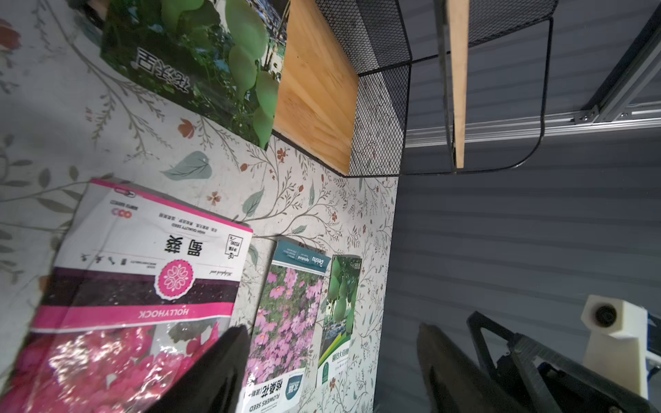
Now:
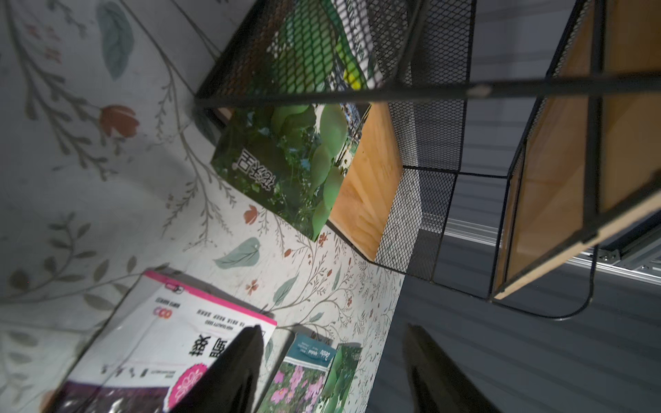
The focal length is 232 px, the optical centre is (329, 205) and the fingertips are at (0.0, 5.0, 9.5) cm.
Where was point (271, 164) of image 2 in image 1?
[179, 64]
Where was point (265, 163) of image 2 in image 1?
[171, 63]
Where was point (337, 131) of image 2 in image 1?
[252, 30]
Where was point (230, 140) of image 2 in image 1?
[117, 38]
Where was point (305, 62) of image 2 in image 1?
out of view
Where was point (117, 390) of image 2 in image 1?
[103, 274]
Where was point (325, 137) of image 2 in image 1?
[238, 37]
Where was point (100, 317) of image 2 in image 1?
[63, 218]
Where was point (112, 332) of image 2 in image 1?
[78, 229]
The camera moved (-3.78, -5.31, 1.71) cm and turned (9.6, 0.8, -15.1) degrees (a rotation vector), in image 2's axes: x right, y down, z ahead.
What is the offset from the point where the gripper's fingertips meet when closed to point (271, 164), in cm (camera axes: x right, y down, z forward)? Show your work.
Same point in image 1: (179, 64)
Lens distortion: small
Corrected for the turn = (179, 64) rotated by (-9.6, -0.8, 15.1) degrees = (222, 81)
Disparity in y = 81 − 164 = -83 px
Pixels from centre = 81 − 205 = -124 px
Depth = (focal length × move down − pixels from centre × move ahead) ÷ disparity = (232 × (-5.31) − (-124) × 1.71) ÷ (-83) = (-1231.92 − (-212.04)) ÷ (-83) = -1019.88 ÷ (-83) = 12.3 cm
Right of the camera = (x − centre x) × depth ÷ focal length = (271 − 329) × 12.3 ÷ 232 = -3.1 cm
Down from the camera = (y − centre y) × depth ÷ focal length = (164 − 205) × 12.3 ÷ 232 = -2.2 cm
Offset = (right, down, depth) − fingertips = (-3.1, -2.2, 12.3) − (0.0, 5.0, 9.5) = (-3.1, -7.2, 2.8) cm
Is that point where the fingertips would close? no
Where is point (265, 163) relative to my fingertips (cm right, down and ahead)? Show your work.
Same point in image 1: (171, 63)
Lens distortion: small
Corrected for the turn = (171, 63) rotated by (-9.6, -0.8, 15.1) degrees = (215, 78)
Disparity in y = 78 − 163 = -85 px
Pixels from centre = 78 − 205 = -127 px
Depth = (focal length × move down − pixels from centre × move ahead) ÷ disparity = (232 × (-5.31) − (-127) × 1.71) ÷ (-85) = (-1231.92 − (-217.17)) ÷ (-85) = -1014.75 ÷ (-85) = 11.9 cm
Right of the camera = (x − centre x) × depth ÷ focal length = (265 − 329) × 11.9 ÷ 232 = -3.3 cm
Down from the camera = (y − centre y) × depth ÷ focal length = (163 − 205) × 11.9 ÷ 232 = -2.2 cm
Offset = (right, down, depth) − fingertips = (-3.3, -2.2, 11.9) − (0.0, 5.0, 9.5) = (-3.3, -7.2, 2.4) cm
Is that point where the fingertips would close? no
